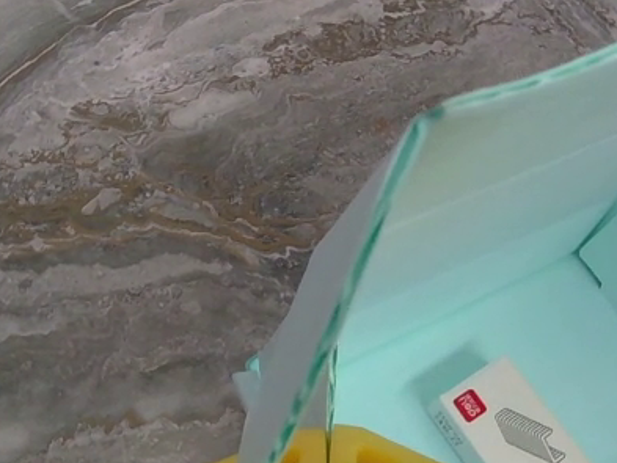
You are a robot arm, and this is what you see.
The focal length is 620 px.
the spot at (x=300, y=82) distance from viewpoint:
28 cm
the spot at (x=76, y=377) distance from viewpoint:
21 cm
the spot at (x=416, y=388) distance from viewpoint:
22 cm
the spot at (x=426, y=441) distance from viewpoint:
21 cm
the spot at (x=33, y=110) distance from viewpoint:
26 cm
